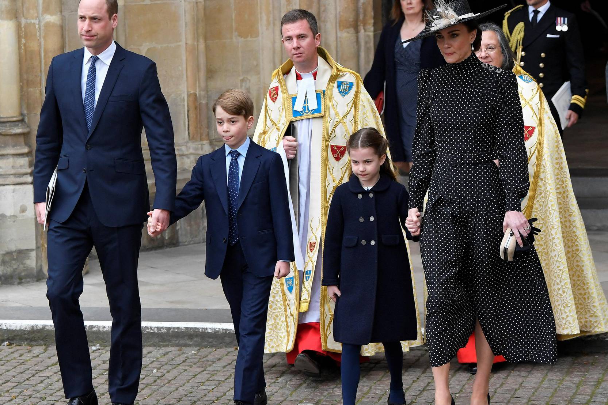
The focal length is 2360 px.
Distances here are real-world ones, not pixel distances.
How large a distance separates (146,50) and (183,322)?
5.43 meters

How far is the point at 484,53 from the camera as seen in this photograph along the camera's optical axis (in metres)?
11.4

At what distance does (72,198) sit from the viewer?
991cm

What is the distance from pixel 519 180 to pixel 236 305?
1.52m

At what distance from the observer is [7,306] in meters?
14.1

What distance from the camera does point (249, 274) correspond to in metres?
10.1

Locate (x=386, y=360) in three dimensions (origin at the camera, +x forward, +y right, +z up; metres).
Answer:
(12.05, 0.42, -0.81)

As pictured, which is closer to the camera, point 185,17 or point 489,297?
point 489,297

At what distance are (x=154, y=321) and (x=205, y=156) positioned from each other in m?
2.85

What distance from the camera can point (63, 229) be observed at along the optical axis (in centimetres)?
996

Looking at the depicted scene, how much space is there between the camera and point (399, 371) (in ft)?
33.8

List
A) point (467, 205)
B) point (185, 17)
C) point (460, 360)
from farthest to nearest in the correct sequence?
1. point (185, 17)
2. point (460, 360)
3. point (467, 205)

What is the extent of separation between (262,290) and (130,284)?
0.56 metres

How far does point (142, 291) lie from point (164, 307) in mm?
1121

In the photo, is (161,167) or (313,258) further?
(313,258)

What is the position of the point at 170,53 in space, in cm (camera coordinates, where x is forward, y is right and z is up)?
(1826, -103, 115)

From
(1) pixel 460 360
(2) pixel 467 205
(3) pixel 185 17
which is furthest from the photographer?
(3) pixel 185 17

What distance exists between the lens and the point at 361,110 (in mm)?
11761

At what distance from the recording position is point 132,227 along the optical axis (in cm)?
1007

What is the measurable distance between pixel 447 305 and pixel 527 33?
20.5 ft

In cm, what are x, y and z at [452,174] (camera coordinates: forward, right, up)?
(966, 61, 11)

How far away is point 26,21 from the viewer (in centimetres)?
1557
